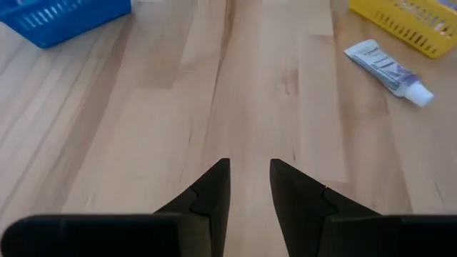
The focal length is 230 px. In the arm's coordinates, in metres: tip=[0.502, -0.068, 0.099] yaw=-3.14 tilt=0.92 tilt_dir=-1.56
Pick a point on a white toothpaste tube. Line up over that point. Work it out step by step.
White toothpaste tube: at (389, 71)
Going straight down, the gripper lands at: (244, 217)
Gap right in the picture: about 0.159 m
Gap up in the picture: about 0.143 m
Picture right, in the arm's axes = (cos(yaw), sin(yaw)) = (cos(-3.14), sin(-3.14)) = (-1.000, -0.002)
Picture up, in the arm's axes = (-sin(yaw), cos(yaw)) = (0.002, -1.000)
Move = gap right * picture right + gap up * picture up = 0.159 * (-1.000, -0.002) + 0.143 * (0.002, -1.000) = (-0.159, -0.143) m
Goal = tip + move = (0.502, -0.068) + (-0.159, -0.143) = (0.343, -0.211) m
Length of the move = sqrt((-0.159)^2 + (-0.143)^2) = 0.214 m
Lined up before moving (within 0.02 m)? 0.214 >= 0.02, so no
